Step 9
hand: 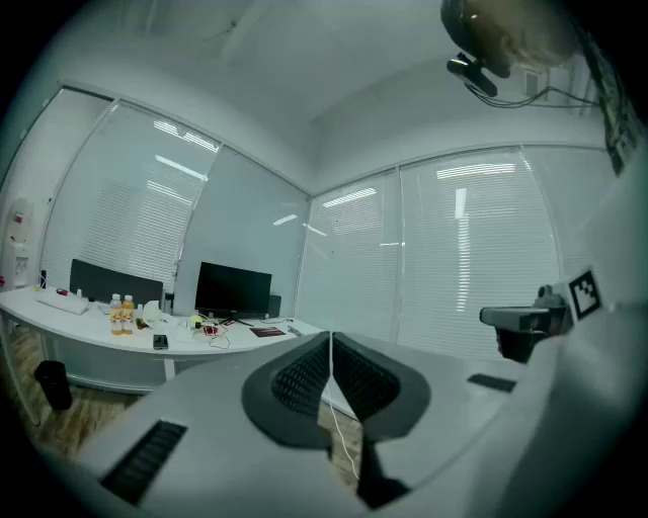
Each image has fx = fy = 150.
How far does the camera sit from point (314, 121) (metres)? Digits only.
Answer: 2.13
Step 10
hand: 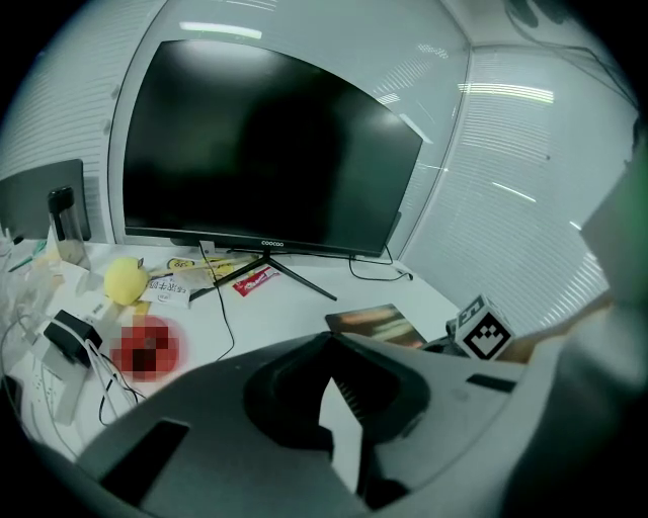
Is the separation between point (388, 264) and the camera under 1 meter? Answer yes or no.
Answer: yes
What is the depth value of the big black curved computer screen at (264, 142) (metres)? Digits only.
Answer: 0.21
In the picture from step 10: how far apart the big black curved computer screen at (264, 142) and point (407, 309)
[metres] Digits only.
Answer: 0.55
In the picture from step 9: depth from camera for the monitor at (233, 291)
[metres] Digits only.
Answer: 1.14
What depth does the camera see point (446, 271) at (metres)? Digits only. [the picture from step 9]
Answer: 0.91
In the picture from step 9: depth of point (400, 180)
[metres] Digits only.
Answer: 1.28
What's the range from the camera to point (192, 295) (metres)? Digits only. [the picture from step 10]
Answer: 0.24
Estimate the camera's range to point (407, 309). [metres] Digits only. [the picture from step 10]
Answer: 0.44
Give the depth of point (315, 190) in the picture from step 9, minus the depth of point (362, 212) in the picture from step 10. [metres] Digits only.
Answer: 1.70
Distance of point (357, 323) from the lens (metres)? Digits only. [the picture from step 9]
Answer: 1.25
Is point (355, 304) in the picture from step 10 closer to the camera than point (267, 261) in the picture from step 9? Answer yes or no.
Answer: yes
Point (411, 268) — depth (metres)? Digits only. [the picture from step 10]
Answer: 0.82
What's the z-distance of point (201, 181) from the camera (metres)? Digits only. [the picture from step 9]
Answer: 1.06
